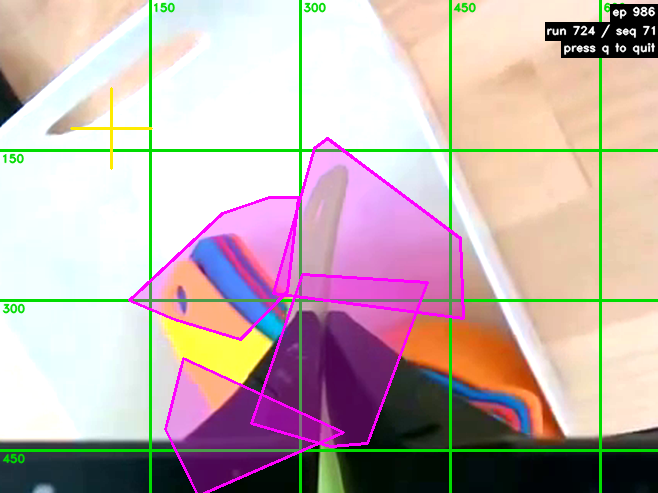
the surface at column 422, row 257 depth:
19.7 centimeters
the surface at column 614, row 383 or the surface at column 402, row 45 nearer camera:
the surface at column 402, row 45
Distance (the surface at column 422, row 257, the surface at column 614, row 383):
8.5 centimeters
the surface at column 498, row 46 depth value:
16.4 centimeters
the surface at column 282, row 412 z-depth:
6.1 centimeters
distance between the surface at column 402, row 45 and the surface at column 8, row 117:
16.0 centimeters
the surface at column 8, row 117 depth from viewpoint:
19.4 centimeters
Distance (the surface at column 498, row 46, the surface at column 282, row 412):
14.5 centimeters
